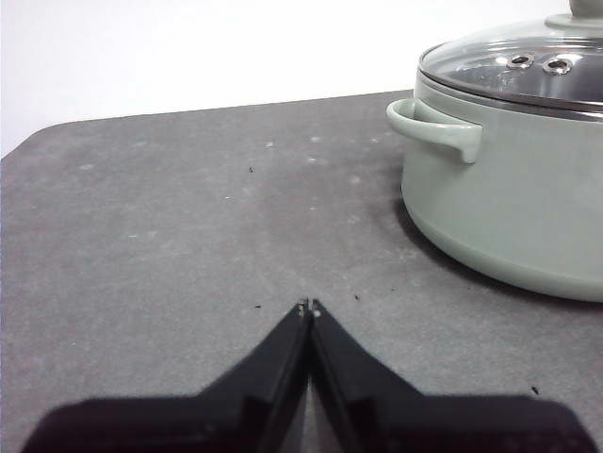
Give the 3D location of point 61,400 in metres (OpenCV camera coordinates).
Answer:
(-0.146, 0.102, 0.253)

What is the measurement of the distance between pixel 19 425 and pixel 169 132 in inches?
19.65

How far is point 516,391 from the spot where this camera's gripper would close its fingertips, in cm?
17.2

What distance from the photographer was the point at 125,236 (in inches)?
15.99

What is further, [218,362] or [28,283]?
[28,283]

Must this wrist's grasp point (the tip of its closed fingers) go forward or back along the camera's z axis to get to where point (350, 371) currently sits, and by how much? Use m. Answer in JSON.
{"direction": "back", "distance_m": 0.046}

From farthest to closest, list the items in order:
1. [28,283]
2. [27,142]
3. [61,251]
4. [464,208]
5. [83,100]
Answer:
[83,100] → [27,142] → [61,251] → [28,283] → [464,208]

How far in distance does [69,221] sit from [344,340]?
0.423 metres

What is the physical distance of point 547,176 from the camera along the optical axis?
24.3 centimetres

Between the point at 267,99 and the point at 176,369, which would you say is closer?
the point at 176,369

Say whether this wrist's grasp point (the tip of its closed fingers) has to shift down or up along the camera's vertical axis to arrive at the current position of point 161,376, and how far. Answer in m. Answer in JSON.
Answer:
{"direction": "down", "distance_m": 0.065}

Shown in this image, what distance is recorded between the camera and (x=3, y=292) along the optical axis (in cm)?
34.3

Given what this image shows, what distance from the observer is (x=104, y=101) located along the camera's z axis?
741 millimetres

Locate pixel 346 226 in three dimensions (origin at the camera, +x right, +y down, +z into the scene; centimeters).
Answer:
(3.5, -0.1, 39.9)

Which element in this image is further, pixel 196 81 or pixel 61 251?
pixel 196 81

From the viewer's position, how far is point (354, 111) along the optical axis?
689mm

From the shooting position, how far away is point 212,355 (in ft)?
0.905

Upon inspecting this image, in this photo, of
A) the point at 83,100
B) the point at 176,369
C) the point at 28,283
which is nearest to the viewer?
the point at 176,369

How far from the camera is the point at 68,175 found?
54.5 cm

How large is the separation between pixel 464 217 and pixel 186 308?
209 mm

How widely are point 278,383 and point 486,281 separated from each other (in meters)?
0.276

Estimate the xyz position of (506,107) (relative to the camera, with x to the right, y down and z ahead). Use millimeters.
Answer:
(113, -68, 245)

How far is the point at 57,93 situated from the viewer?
723mm

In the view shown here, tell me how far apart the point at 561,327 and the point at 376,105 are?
51.2cm

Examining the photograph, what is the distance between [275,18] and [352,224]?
0.471 metres

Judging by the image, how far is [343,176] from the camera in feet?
1.604

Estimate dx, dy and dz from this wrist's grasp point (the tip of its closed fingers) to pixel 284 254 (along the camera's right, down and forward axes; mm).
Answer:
(-21, -3, 235)
